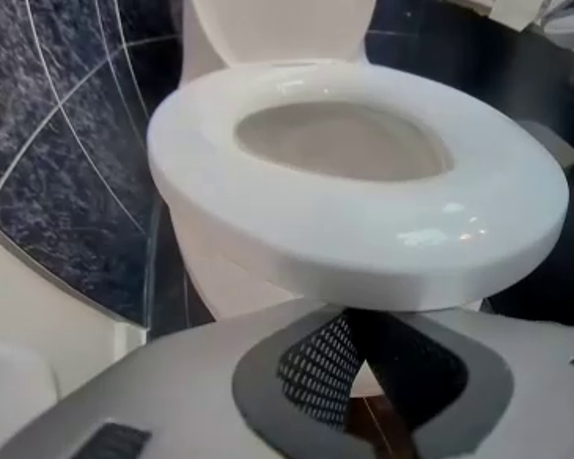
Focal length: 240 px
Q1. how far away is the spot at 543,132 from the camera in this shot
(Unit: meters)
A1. 0.410

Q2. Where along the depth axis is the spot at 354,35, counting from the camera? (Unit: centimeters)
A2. 35.5

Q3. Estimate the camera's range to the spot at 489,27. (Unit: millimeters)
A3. 404

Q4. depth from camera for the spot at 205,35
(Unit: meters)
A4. 0.332

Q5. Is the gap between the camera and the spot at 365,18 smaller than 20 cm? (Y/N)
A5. N.

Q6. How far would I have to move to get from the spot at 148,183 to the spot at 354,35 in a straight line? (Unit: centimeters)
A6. 69.5

